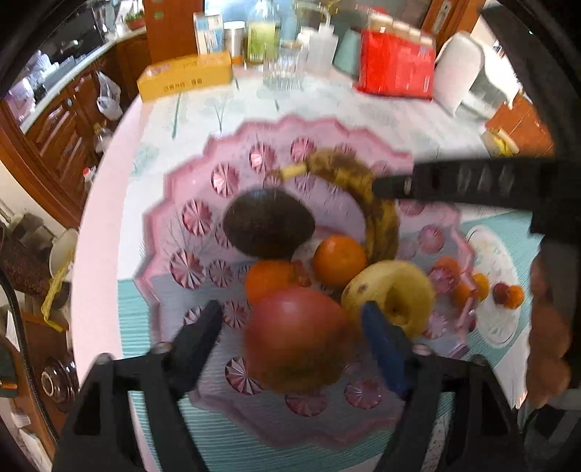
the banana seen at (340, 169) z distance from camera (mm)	192
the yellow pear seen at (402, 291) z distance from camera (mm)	136
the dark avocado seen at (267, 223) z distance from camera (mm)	155
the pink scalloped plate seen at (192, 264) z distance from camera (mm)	154
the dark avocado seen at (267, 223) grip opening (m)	0.061
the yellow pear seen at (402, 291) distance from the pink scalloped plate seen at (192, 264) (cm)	15.0
